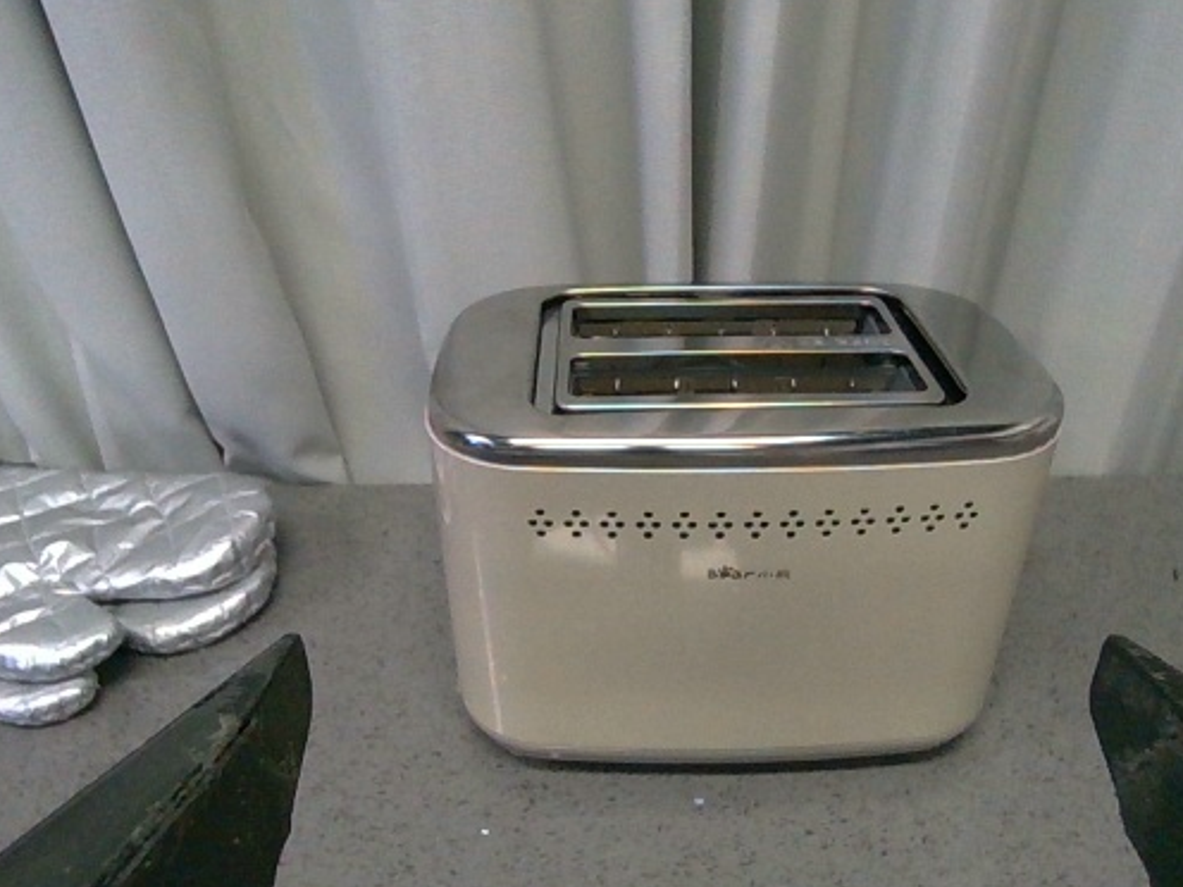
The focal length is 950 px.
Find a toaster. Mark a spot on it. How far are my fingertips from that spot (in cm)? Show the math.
Where the fingertips would meet: at (679, 660), depth ≈ 10.0 cm
Toaster: at (738, 509), depth ≈ 34.7 cm
Ahead = object depth − fingertip depth = 34.7 − 10.0 = 24.7 cm
Right of the fingertips ≈ 4.1 cm
Down from the fingertips ≈ 0.0 cm
Total distance = √(ahead² + right² + down²) = √(24.7² + 4.1² + 0.0²) = 25.0 cm
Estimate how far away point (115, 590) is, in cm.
49.5
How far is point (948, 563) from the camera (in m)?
0.370
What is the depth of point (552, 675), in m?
0.398
